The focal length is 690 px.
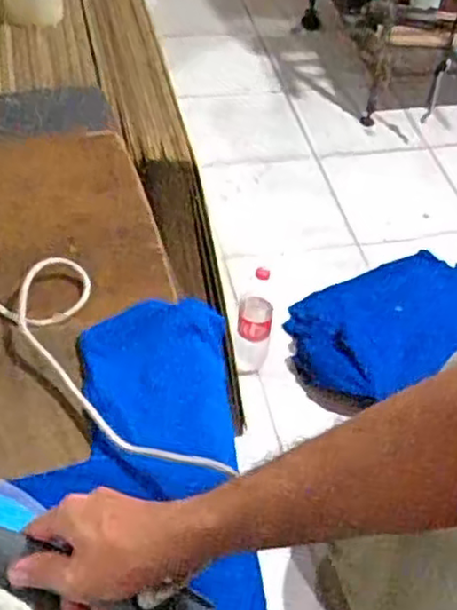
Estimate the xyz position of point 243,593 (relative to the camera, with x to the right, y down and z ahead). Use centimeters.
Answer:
(1.3, 23.8, 56.7)

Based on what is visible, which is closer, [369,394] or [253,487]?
[253,487]

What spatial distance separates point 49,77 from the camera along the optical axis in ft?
3.65

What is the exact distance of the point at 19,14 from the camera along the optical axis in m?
1.14

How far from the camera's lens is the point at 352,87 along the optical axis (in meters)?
2.67

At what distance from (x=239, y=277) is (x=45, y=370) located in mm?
1327

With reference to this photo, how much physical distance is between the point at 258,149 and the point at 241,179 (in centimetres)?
69.4

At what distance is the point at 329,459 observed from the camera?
0.41 m

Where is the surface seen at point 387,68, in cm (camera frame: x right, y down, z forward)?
(59.9, -88.7, 260.4)

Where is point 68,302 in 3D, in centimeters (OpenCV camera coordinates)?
(-17.4, -0.3, 76.7)

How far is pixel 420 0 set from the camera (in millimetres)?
2634

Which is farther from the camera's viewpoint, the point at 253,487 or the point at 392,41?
the point at 392,41

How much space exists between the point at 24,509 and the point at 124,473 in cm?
9.1

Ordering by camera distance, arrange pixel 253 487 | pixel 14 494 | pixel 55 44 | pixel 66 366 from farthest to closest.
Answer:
pixel 55 44 → pixel 66 366 → pixel 14 494 → pixel 253 487

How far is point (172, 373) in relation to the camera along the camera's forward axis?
713 mm

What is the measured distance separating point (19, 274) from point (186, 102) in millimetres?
1950

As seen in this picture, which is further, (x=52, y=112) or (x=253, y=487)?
(x=52, y=112)

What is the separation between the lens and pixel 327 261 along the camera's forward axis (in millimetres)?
1986

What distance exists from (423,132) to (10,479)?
6.994ft

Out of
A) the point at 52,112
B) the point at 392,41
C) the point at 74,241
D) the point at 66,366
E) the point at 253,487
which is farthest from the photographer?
the point at 392,41

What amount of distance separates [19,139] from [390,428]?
0.72 metres

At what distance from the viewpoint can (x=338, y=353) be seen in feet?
5.68

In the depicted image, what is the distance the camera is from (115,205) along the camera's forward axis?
2.825 feet
